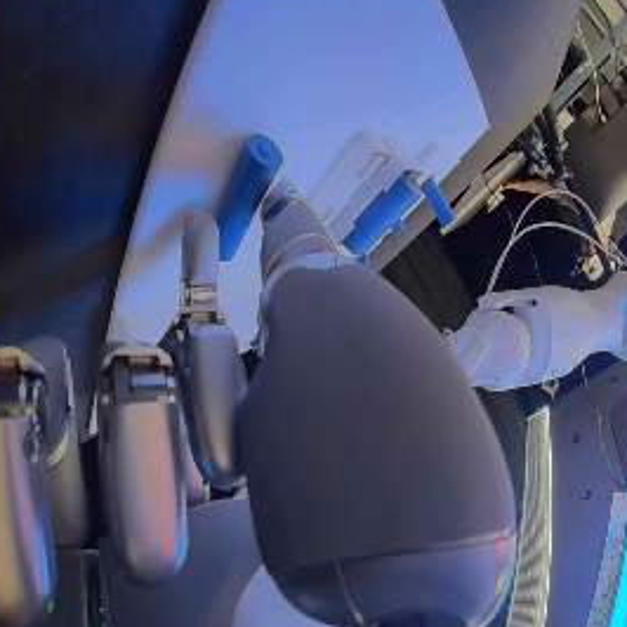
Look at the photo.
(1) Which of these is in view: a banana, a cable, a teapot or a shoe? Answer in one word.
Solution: Cable
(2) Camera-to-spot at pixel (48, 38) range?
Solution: 4.1cm
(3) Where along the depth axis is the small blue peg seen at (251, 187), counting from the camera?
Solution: 10.8cm
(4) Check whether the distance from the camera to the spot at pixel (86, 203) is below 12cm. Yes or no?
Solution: yes
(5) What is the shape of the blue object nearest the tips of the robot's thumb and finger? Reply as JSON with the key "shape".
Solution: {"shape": "cylinder"}
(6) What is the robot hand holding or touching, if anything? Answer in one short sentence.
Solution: Its thumb and a finger are on either side of a blue cylinder, seemingly gripping or about to grip it.
